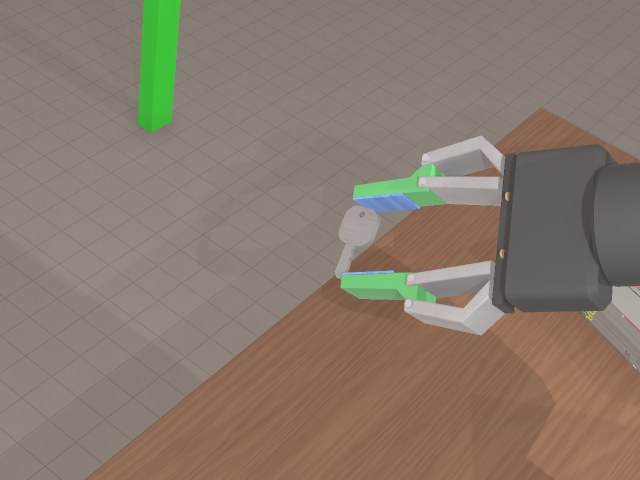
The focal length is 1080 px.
Does the key @ (x=356, y=234) appear deeper in the image than point (x=280, y=98)?
a. No b. Yes
Answer: a
Is it more than 30 centimetres from the camera to point (x=574, y=301)?
a. Yes b. No
Answer: a
I want to know how far point (x=350, y=234) is from the camera.
a. 66.6 centimetres b. 39.5 centimetres
Answer: a
Give me the depth of point (x=227, y=57).
a. 398.3 centimetres b. 226.5 centimetres
Answer: b
How far is point (x=424, y=314) from where the picture was taken?
a. 31.9 centimetres b. 60.5 centimetres
Answer: b
What is the distance between point (x=280, y=98) and the key @ (x=356, y=234), measured point to point?
a. 155.2 centimetres b. 300.7 centimetres c. 80.1 centimetres
Answer: a
